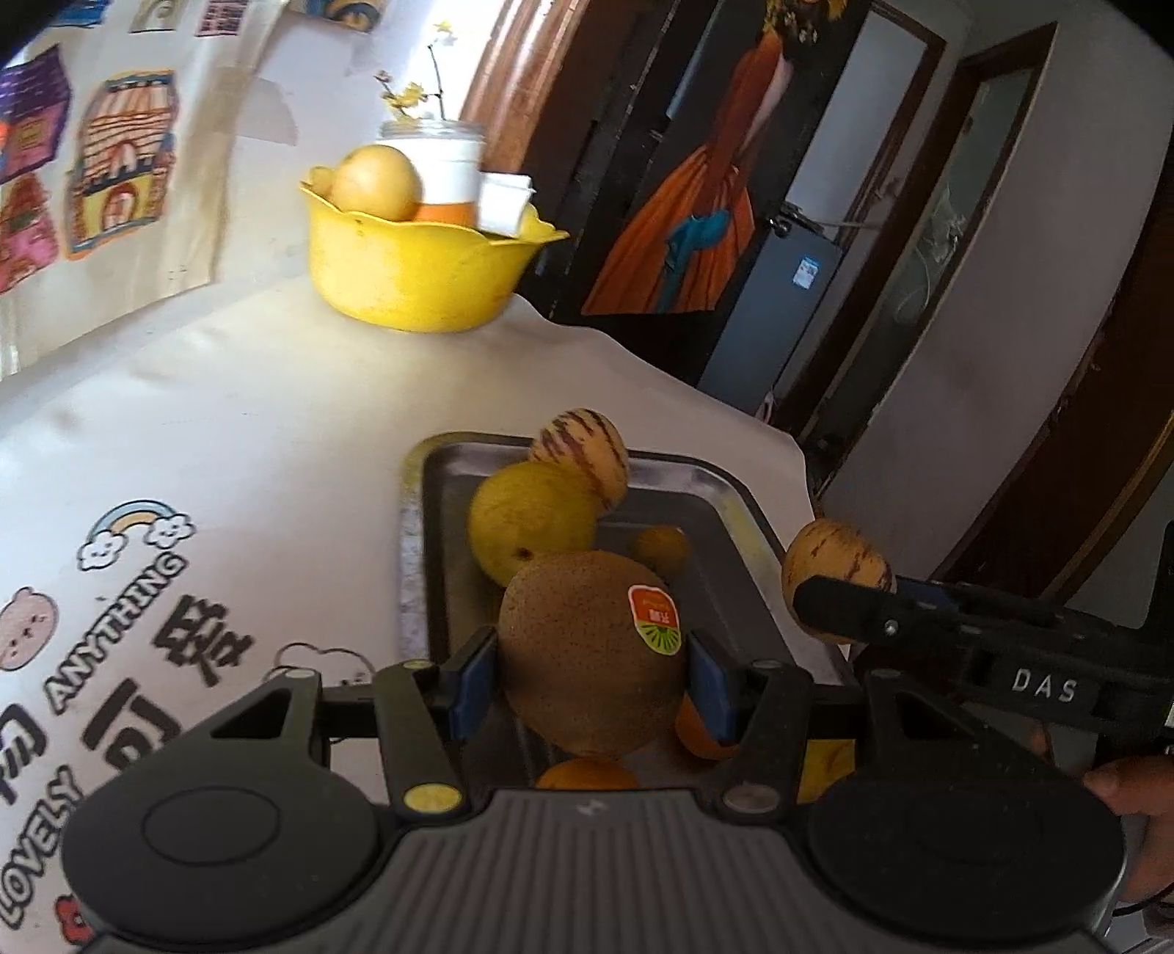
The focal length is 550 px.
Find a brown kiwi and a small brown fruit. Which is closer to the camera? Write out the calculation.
Brown kiwi: pixel (588, 646), depth ≈ 12.8 cm
Small brown fruit: pixel (661, 547), depth ≈ 26.1 cm
Compare the depths: 12.8 < 26.1
Closer: brown kiwi
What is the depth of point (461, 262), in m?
0.332
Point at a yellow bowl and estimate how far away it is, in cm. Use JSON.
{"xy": [412, 268], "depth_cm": 32.6}
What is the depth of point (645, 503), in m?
0.318
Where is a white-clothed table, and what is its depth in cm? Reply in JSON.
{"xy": [243, 412], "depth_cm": 25.7}
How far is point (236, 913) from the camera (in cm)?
3.4
